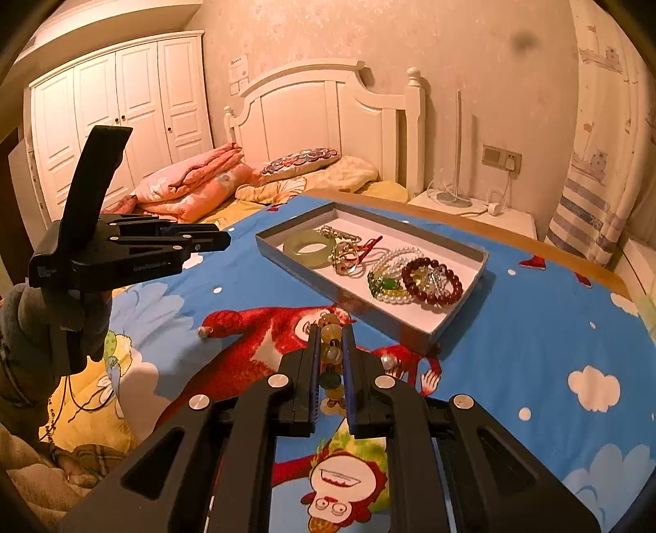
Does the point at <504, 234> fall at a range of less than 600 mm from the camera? Yes.
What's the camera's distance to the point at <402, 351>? 21.9 cm.
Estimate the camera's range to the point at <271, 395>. 7.0 cm.
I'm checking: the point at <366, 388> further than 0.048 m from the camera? Yes.
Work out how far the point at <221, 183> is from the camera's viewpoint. 111.2 cm.
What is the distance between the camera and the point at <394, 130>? 98.8 cm.
